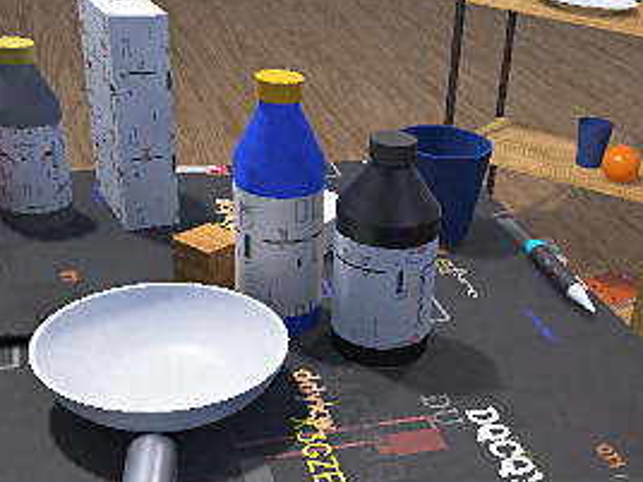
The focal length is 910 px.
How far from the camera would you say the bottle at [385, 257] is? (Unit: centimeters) 57.6 cm or so.
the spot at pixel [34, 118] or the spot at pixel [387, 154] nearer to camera The spot at pixel [387, 154] sits closer.
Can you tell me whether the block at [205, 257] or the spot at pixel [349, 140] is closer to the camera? The block at [205, 257] sits closer.
